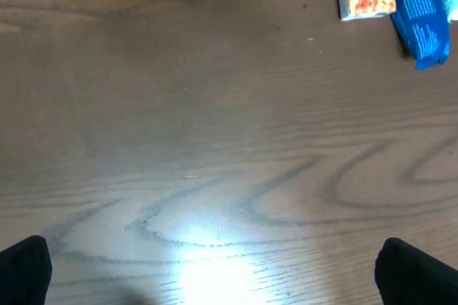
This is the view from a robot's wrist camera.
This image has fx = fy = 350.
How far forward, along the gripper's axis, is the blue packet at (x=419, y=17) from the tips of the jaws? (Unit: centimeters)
32 cm ahead.
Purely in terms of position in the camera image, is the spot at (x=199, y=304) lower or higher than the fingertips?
In the camera image, the spot at (x=199, y=304) appears lower than the fingertips.
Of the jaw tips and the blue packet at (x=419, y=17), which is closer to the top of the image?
The blue packet at (x=419, y=17) is closer to the top edge than the jaw tips.
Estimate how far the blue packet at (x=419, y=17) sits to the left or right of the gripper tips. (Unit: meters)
Around 0.22 m right.
